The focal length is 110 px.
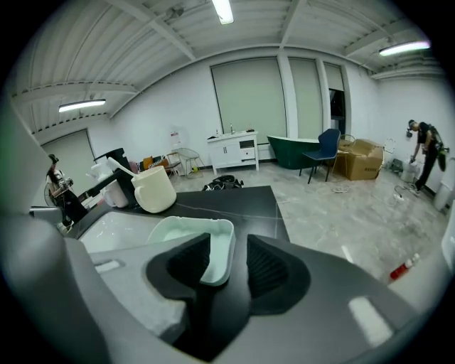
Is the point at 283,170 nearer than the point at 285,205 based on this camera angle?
No

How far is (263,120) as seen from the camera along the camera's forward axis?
7.515ft

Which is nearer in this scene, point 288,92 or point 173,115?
point 288,92

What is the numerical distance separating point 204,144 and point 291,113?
2.23m

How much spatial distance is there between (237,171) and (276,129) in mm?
1428

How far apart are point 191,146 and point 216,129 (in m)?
0.81

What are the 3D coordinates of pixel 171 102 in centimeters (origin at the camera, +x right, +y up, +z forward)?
(-148.4, 204.3, 222.2)

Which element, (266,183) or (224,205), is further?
(266,183)

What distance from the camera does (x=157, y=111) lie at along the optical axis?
2.35m

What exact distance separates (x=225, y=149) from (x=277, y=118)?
149.4cm

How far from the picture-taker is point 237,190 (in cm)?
27.0

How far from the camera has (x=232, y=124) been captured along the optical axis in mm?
2438

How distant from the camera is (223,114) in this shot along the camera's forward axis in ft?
7.74

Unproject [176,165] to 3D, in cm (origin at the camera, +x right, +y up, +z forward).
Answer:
(-122.5, 38.4, 239.4)

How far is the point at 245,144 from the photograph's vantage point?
206.3 cm

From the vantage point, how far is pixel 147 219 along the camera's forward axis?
221mm

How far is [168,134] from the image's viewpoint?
2.61 metres
